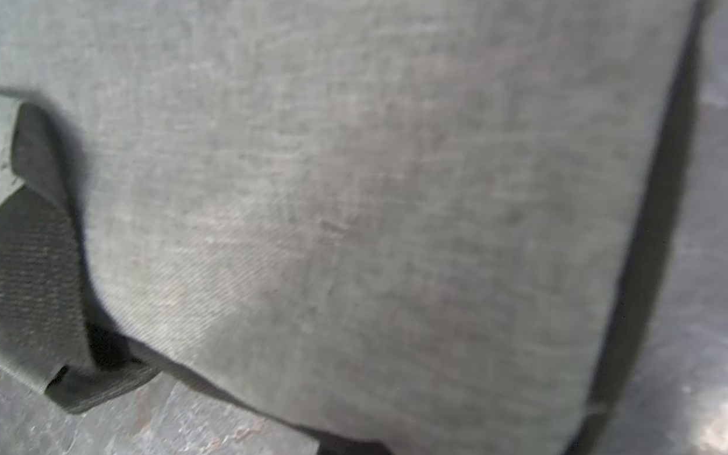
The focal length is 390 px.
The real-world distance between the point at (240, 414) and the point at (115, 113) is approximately 0.088 m.
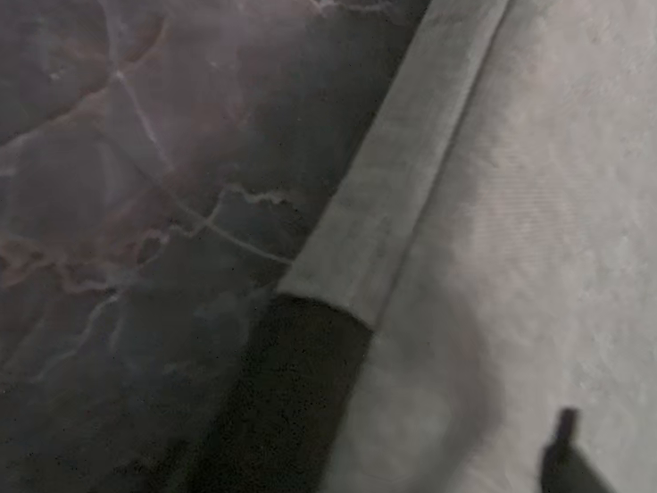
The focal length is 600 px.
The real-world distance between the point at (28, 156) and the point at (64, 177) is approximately 0.005 m.
